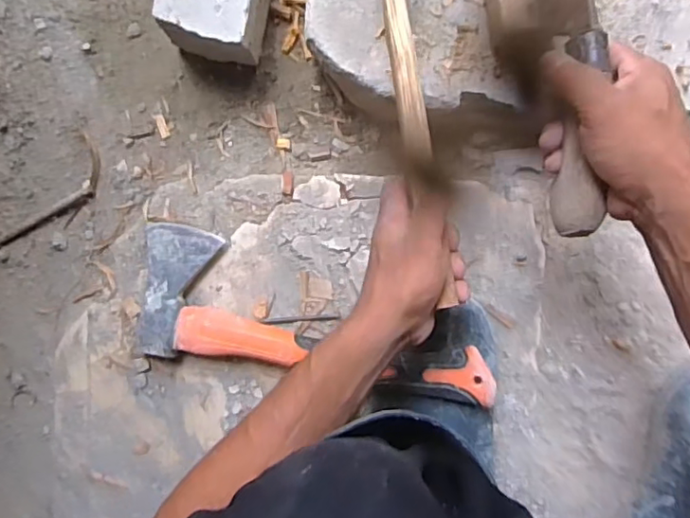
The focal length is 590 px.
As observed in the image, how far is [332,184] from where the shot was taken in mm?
631

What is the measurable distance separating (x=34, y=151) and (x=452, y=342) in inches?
21.34

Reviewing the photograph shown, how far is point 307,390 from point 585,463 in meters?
0.355

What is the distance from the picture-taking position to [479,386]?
0.541 metres

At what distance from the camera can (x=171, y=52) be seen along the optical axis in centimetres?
68.5

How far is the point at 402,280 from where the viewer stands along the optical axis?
0.434 m

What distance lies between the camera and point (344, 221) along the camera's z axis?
24.68 inches

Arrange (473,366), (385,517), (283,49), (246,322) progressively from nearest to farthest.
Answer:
1. (385,517)
2. (473,366)
3. (246,322)
4. (283,49)

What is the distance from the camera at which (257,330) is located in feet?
1.987

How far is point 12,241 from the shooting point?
0.694m

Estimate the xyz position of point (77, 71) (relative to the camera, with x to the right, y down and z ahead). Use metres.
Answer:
(-0.328, -0.230, 0.696)

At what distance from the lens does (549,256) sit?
2.038 ft

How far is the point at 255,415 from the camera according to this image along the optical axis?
44.1 centimetres

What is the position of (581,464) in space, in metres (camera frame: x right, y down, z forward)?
(0.243, 0.211, 0.627)

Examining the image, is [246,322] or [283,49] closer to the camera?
[246,322]

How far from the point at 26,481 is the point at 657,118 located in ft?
2.448

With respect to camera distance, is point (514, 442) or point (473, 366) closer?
point (473, 366)

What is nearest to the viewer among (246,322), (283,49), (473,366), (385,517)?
(385,517)

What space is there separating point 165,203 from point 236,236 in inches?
3.90

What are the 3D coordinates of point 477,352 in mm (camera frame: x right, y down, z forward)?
(121, 86, 551)

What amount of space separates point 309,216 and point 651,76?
0.345 m

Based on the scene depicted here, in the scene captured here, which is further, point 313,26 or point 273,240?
point 273,240

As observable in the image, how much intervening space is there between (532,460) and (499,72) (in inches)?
15.71
